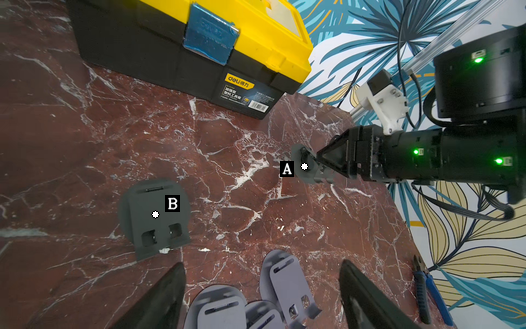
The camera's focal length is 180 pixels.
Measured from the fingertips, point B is 18.7 cm away.
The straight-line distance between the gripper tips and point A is 29.2 cm.
